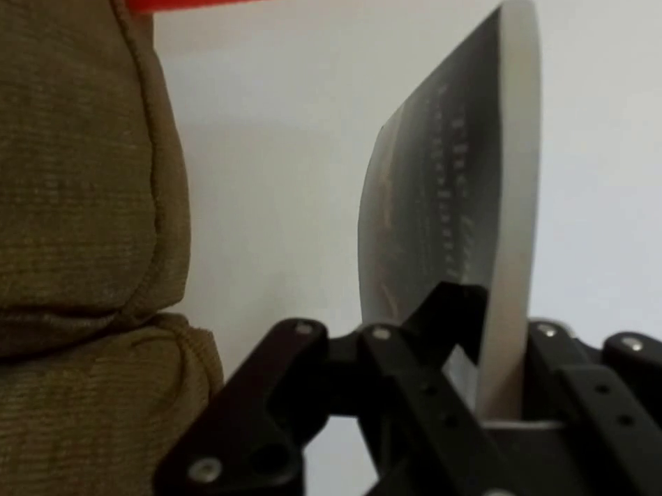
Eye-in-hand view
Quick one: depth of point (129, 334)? ~10.7 in
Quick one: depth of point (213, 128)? ~17.5 in
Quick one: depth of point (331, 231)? ~17.7 in
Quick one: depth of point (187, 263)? ~12.5 in
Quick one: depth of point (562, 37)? ~16.2 in
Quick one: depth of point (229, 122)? ~17.5 in
